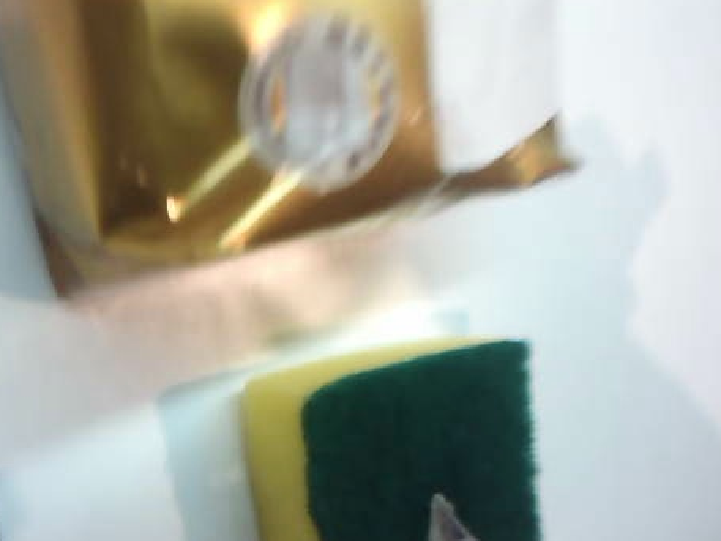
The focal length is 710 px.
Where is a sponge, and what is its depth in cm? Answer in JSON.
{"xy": [355, 436], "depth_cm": 15.1}
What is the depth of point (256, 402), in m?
0.163
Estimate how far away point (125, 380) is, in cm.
15.1
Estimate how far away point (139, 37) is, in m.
0.101
